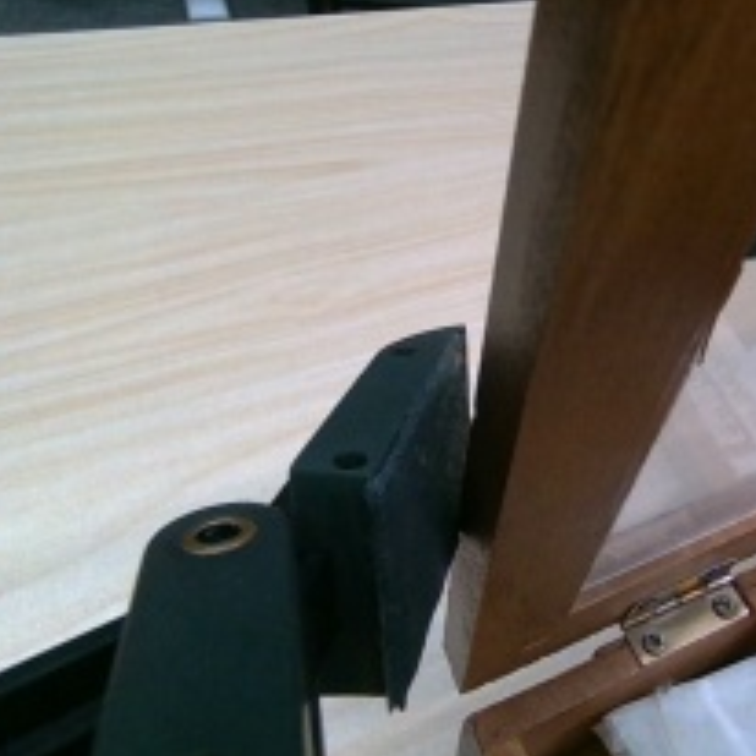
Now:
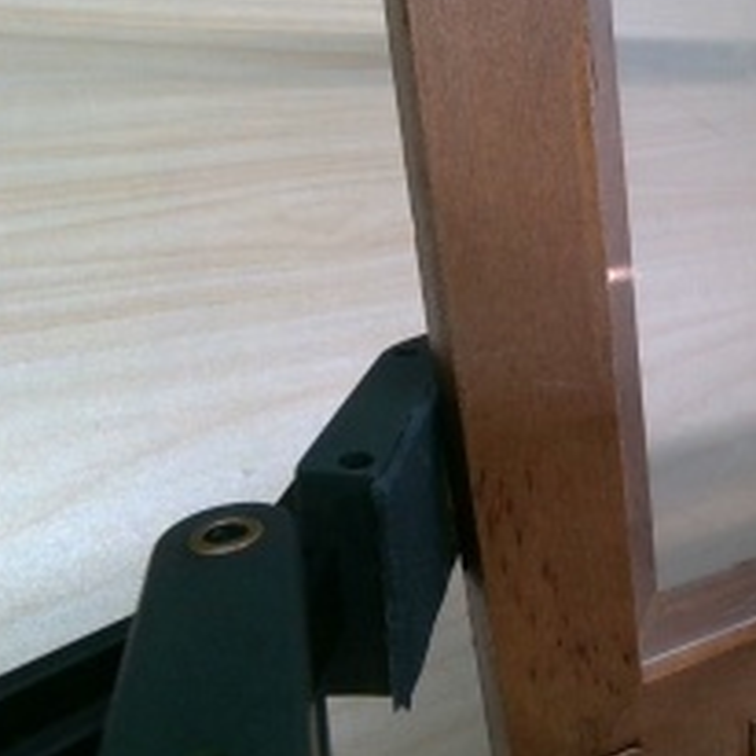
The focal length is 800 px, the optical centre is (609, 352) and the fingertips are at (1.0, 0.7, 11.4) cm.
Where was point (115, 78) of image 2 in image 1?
[136, 210]
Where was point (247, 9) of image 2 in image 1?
[238, 140]
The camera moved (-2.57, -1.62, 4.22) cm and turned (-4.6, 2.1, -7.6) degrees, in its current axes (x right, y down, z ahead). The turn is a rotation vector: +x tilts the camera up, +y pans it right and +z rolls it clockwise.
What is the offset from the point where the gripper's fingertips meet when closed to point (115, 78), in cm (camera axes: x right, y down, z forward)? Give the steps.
Match in image 1: (136, 210)
Lens distortion: small
Without the rotation = (136, 210) rotated by (4.6, -2.1, 7.6) degrees = (113, 72)
Shift in y = 72 - 78 = -6 px, too small to triangulate
Estimated depth ≈ 20.4 cm
Right of the camera ≈ -12.7 cm
Down from the camera ≈ -7.1 cm
From the fingertips = (right, down, depth) - fingertips = (-12.7, -7.1, 20.4) - (1.0, 0.7, 11.4) = (-13.7, -7.8, 9.0) cm
Between the fingers? no
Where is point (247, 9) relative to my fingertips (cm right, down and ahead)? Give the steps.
Match in image 1: (238, 140)
Lens distortion: small
Without the rotation = (238, 140) rotated by (4.6, -2.1, 7.6) degrees = (228, 13)
Shift in x = 228 - 247 = -19 px
Pixels from centre = 228 - 609 = -381 px
Depth = (focal length · move right - pixels from centre · move ahead) / shift = (800 · (-2.57) - (-381) · 4.22) / (-19) = (-2056 - (-1607.82)) / (-19) = -448.18 / (-19) = 23.6 cm
Right of the camera ≈ -10.8 cm
Down from the camera ≈ -10.3 cm
From the fingertips = (right, down, depth) - fingertips = (-10.8, -10.3, 23.6) - (1.0, 0.7, 11.4) = (-11.8, -11.0, 12.2) cm
Between the fingers? no
